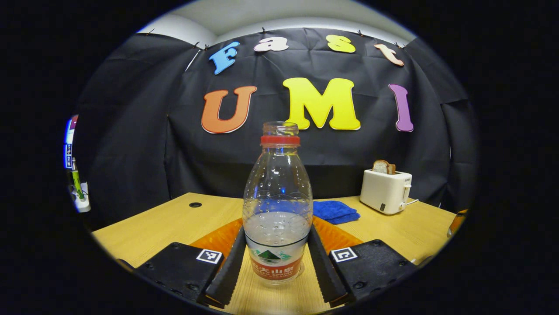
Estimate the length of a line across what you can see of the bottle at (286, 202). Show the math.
Actual span ≈ 5.3 cm
Opposite edges: (243, 202), (312, 202)
Span in pixels = 312 - 243 = 69 px
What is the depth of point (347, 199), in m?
0.545
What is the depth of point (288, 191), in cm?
9.4
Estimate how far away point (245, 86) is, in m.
0.607
